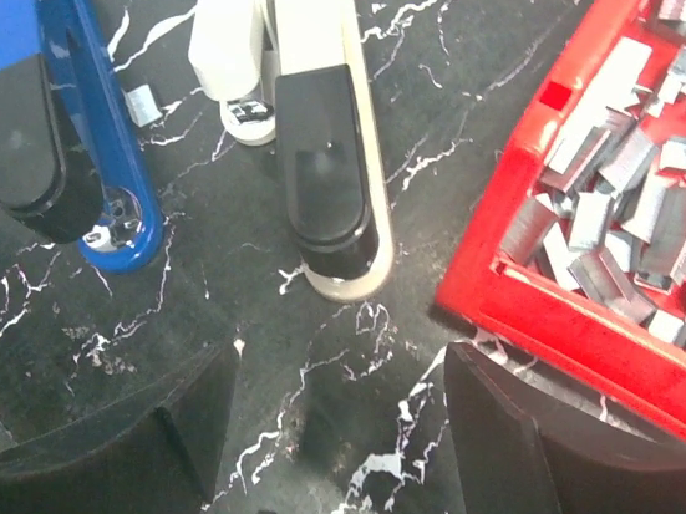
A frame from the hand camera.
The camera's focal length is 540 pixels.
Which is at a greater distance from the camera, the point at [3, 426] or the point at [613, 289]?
point at [3, 426]

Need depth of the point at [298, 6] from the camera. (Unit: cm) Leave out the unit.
19.2

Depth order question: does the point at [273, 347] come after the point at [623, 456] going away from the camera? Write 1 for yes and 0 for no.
1

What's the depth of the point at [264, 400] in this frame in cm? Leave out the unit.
21.3

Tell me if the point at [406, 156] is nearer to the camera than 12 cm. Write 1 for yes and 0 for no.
0

